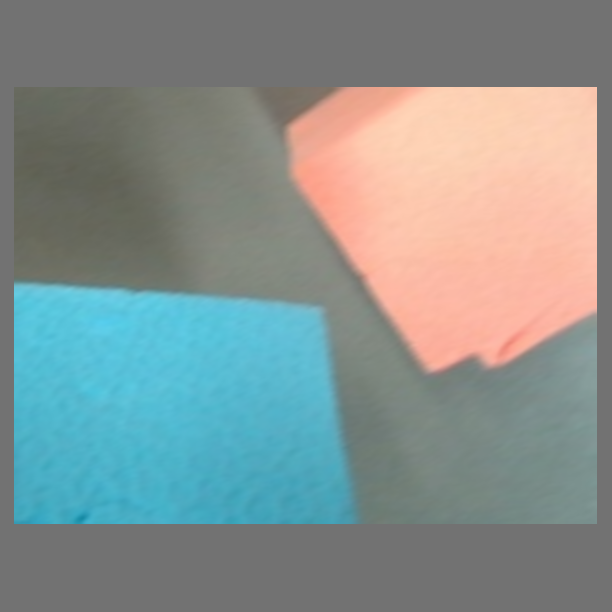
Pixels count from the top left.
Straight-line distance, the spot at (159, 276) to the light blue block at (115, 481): 147 millimeters.
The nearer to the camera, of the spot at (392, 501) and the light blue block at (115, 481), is the light blue block at (115, 481).
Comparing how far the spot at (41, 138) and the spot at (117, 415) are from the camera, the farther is the spot at (41, 138).
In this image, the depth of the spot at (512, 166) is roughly 172 millimeters.
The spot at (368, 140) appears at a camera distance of 170 millimeters.
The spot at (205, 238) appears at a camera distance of 241 millimeters.
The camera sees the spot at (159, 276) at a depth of 245 millimeters.
